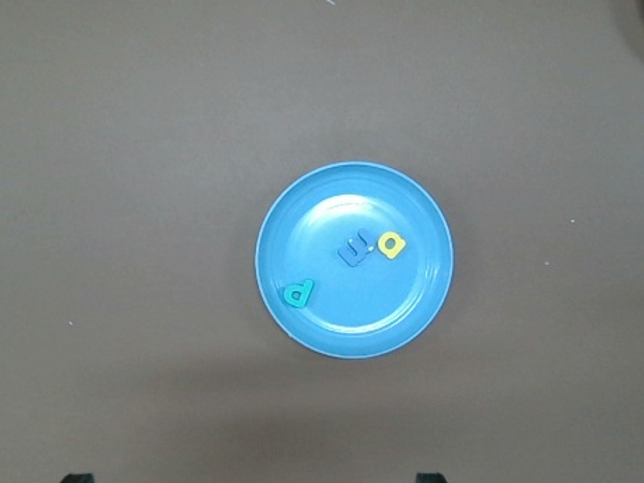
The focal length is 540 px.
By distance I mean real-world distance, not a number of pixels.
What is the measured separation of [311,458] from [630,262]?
15.56 inches

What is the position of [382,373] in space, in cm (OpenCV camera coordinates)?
(6.4, 14.0, 57.3)

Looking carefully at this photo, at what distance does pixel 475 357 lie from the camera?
1.893ft

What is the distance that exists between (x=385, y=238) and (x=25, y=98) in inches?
15.70

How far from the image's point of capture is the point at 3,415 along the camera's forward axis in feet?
1.82

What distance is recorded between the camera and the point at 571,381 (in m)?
0.58

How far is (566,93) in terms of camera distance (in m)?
0.58

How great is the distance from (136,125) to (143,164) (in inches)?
1.60

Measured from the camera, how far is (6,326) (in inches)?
21.86

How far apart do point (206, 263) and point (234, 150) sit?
12.1 centimetres

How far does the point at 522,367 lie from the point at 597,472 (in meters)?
0.14

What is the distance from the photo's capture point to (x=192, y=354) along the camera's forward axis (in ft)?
1.85

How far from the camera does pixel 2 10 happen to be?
1.808ft

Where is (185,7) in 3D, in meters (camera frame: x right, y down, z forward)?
(-0.139, -0.237, 0.559)

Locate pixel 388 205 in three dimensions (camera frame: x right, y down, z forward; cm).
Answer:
(6.7, -3.6, 56.2)

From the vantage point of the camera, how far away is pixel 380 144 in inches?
22.43

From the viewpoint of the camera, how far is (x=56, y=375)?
0.56m

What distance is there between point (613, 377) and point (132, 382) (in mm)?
515
